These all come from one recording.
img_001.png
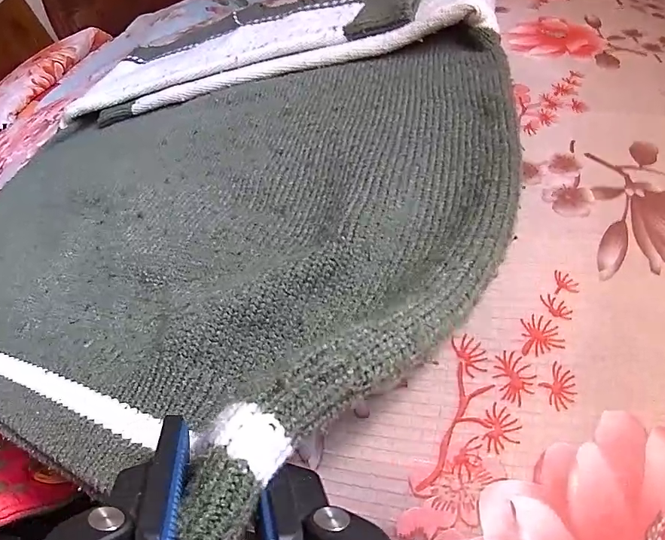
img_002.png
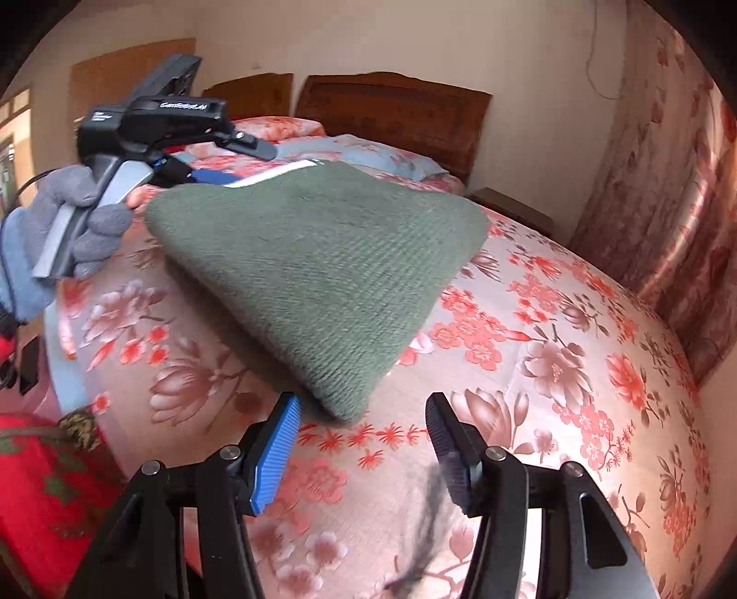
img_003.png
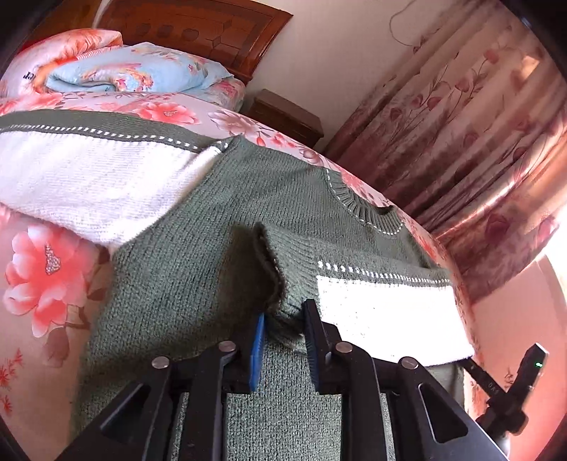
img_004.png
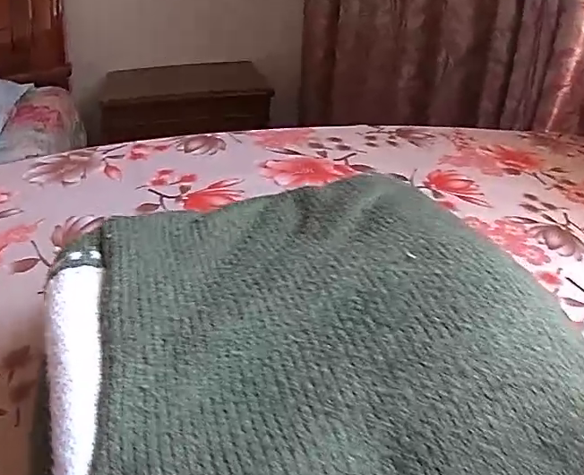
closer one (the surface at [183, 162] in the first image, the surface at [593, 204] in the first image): surface at [593, 204] in the first image
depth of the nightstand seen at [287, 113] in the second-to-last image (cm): 110
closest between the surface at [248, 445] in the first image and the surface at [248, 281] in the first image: surface at [248, 445] in the first image
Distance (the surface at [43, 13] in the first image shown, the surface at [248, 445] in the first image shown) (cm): 285
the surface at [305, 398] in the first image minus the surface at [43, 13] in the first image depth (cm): -184
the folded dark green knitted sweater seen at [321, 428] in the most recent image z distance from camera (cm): 15
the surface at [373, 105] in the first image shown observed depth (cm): 24
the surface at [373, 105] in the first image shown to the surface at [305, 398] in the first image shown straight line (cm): 18
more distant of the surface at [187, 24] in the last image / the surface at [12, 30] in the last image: surface at [187, 24] in the last image
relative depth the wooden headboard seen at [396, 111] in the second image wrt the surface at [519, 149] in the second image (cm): 21
